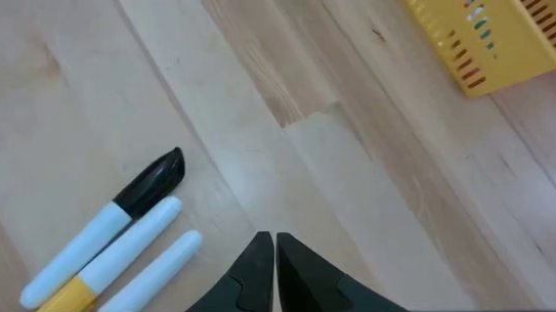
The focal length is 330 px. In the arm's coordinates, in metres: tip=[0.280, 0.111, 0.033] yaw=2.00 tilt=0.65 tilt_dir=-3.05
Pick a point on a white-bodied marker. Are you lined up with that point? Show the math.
White-bodied marker: at (134, 296)
Spot straight below the gripper: (236, 250)
Error right in the image: about -0.044 m
Error up in the image: about -0.020 m
Image right, in the arm's axes = (cos(yaw), sin(yaw)) = (cos(2.00), sin(2.00)) = (-0.416, 0.909)
Image up, in the arm's axes = (-sin(yaw), cos(yaw)) = (-0.909, -0.416)
Move = error right * image right + error up * image up = -0.044 * (-0.416, 0.909) + (-0.020) * (-0.909, -0.416) = (0.036, -0.032) m
New position = tip + move = (0.280, 0.111) + (0.036, -0.032) = (0.316, 0.079) m
Distance to move = sqrt(0.036^2 + (-0.032)^2) = 0.048 m
Lined up (within 0.02 m)? 0.048 >= 0.02, so no
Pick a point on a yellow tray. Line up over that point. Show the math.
Yellow tray: at (499, 39)
Spot straight below the gripper: (236, 250)
Error right in the image: about 0.146 m
Error up in the image: about 0.118 m
Image right, in the arm's axes = (cos(yaw), sin(yaw)) = (cos(2.00), sin(2.00)) = (-0.416, 0.909)
Image up, in the arm's axes = (-sin(yaw), cos(yaw)) = (-0.909, -0.416)
Move = error right * image right + error up * image up = 0.146 * (-0.416, 0.909) + 0.118 * (-0.909, -0.416) = (-0.168, 0.084) m
New position = tip + move = (0.280, 0.111) + (-0.168, 0.084) = (0.112, 0.195) m
Distance to move = sqrt((-0.168)^2 + 0.084^2) = 0.188 m
Lined up already (within 0.02 m)? 0.188 >= 0.02, so no
